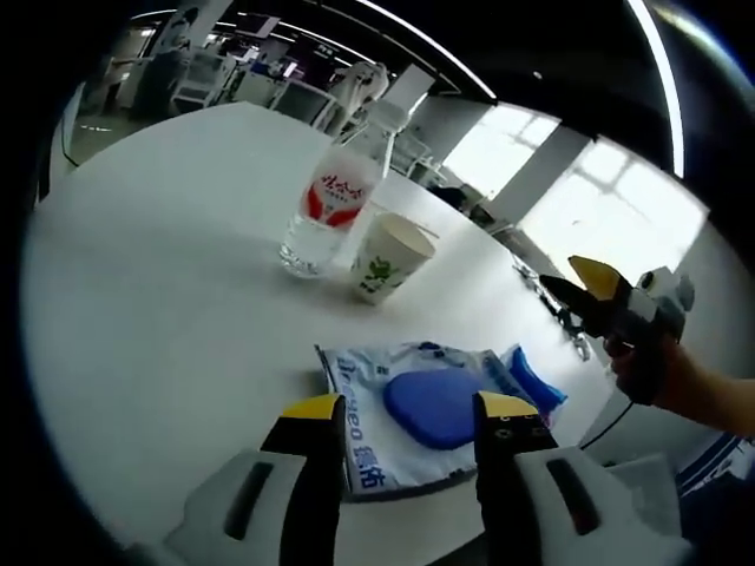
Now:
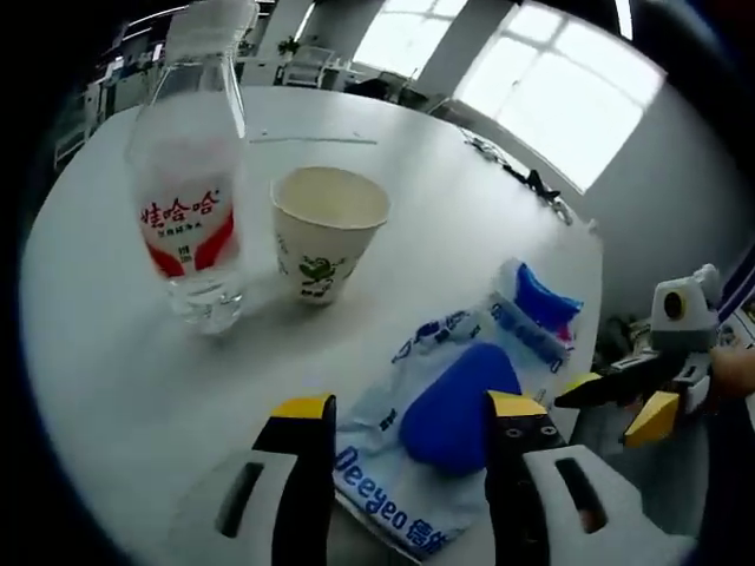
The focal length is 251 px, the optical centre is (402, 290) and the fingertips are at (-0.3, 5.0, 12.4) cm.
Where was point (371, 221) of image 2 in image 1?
[425, 252]
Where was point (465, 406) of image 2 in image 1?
[438, 397]
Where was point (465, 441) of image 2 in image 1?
[435, 423]
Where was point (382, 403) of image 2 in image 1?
[383, 360]
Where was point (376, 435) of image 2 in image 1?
[371, 372]
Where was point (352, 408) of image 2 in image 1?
[363, 346]
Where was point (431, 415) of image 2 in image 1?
[413, 389]
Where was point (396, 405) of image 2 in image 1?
[391, 368]
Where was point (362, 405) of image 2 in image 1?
[371, 349]
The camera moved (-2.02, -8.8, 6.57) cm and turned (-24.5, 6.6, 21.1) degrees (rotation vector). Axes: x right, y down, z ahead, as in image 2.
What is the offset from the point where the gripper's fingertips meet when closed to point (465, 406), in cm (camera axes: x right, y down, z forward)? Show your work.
Match in image 1: (438, 397)
Lens distortion: small
With the camera's turn undone = (438, 397) rotated by (24.5, -6.6, -21.1) degrees = (422, 272)
Parallax in y = 272 − 406 = -134 px
Pixels from centre = 272 − 290 = -18 px
Depth = (focal length × move down − pixels from centre × move ahead) ÷ parallax = (251 × (-8.8) − (-18) × 6.57) ÷ (-134) = (-2208.8 − (-118.26)) ÷ (-134) = -2090.54 ÷ (-134) = 15.6 cm
Right of the camera ≈ 4.4 cm
Down from the camera ≈ 8.0 cm
From the fingertips = (right, down, depth) − fingertips = (4.4, 8.0, 15.6) − (-0.3, 5.0, 12.4) = (4.7, 3.0, 3.2) cm
If I closed now, would that point be between the fingertips? no
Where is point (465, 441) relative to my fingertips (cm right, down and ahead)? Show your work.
Match in image 1: (435, 423)
Lens distortion: too large to triangulate
Estimated depth ≈ 13.4 cm
Right of the camera ≈ 4.0 cm
Down from the camera ≈ 9.5 cm
From the fingertips = (right, down, depth) − fingertips = (4.0, 9.5, 13.4) − (-0.3, 5.0, 12.4) = (4.3, 4.5, 1.0) cm
If I closed now, would that point be between the fingertips? no
